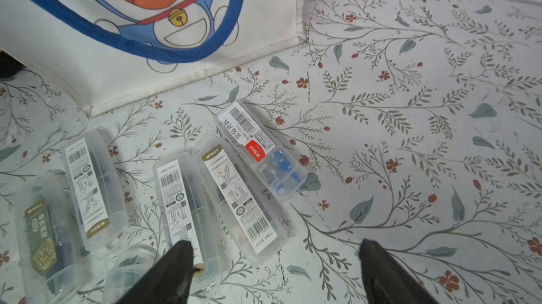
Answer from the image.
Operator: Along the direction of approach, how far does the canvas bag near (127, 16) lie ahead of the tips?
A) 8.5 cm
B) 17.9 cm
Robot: B) 17.9 cm
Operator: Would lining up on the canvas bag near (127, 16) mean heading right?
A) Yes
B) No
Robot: B) No
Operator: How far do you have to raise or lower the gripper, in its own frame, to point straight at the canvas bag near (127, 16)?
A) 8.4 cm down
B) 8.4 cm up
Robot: B) 8.4 cm up
